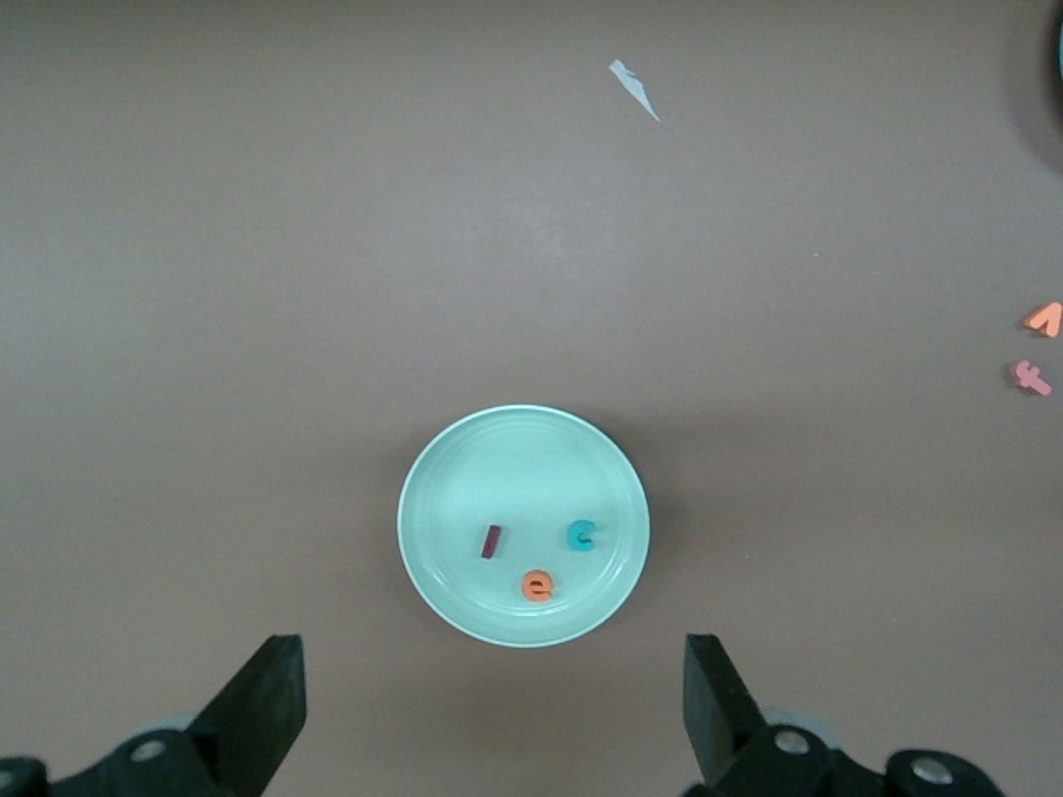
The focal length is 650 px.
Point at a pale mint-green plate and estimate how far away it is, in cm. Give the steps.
Pixel: (529, 472)
Edges: (399, 526), (648, 526)
Apparent size = 648 − 399 = 249 px
True size ≈ 19.5 cm
Distance = focal length × true size ÷ apparent size = 650 × 19.5 ÷ 249 = 50.9 cm
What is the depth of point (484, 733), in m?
0.55
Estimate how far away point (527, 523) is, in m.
0.52
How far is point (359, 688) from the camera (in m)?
0.55
